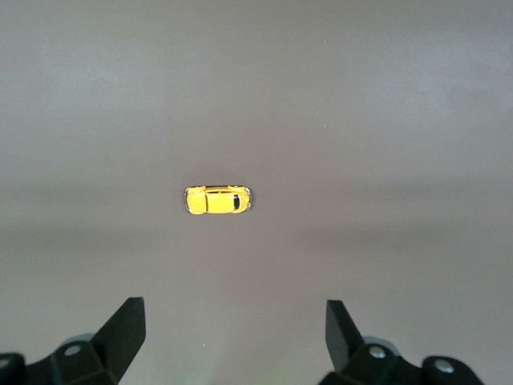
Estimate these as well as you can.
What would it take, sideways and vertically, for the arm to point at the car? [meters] Go 0.076 meters left and 0.008 meters up.
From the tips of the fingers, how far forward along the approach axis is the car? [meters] About 0.354 meters along the axis.
